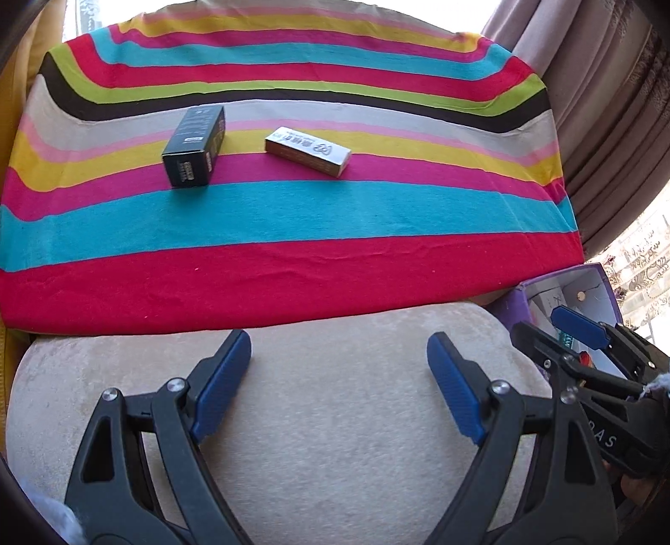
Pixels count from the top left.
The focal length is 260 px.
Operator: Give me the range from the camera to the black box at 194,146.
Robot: The camera sees the black box at 194,146 at a depth of 6.5 inches.
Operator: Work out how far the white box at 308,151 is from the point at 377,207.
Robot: The estimated distance from the point at 377,207 to the white box at 308,151 is 3.2 inches.
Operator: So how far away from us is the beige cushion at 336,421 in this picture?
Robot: The camera is separated from the beige cushion at 336,421 by 3.7 inches.
